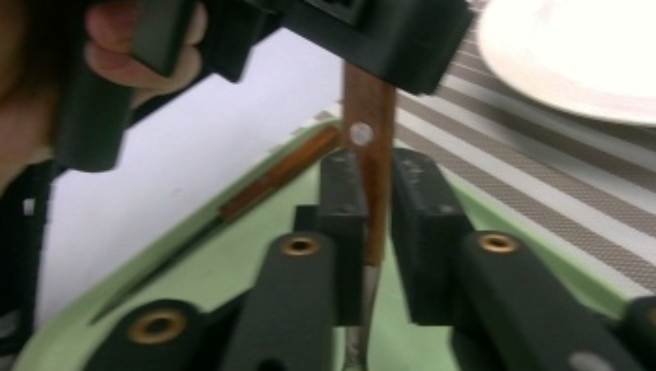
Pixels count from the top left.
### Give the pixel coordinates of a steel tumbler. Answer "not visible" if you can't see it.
not visible

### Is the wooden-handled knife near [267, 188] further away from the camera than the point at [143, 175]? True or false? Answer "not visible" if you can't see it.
false

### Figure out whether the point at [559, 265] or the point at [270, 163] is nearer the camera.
the point at [559, 265]

